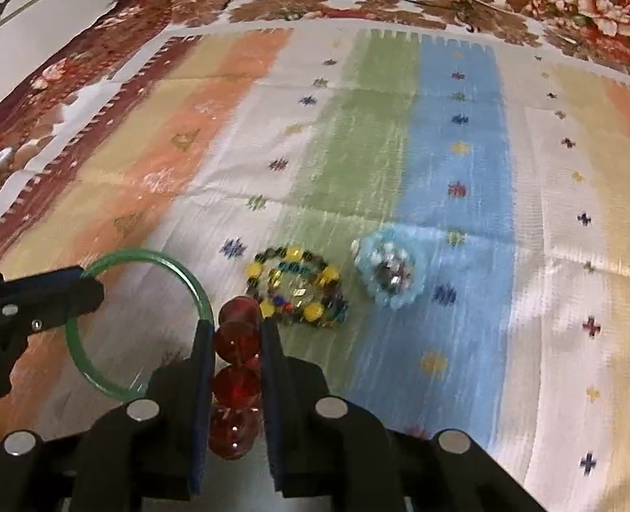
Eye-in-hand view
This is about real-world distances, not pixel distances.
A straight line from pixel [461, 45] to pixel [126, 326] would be 23.9 inches long.
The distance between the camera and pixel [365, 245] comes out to 13.6 inches.
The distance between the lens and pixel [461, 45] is 21.4 inches.
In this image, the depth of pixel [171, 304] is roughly 12.8 inches.
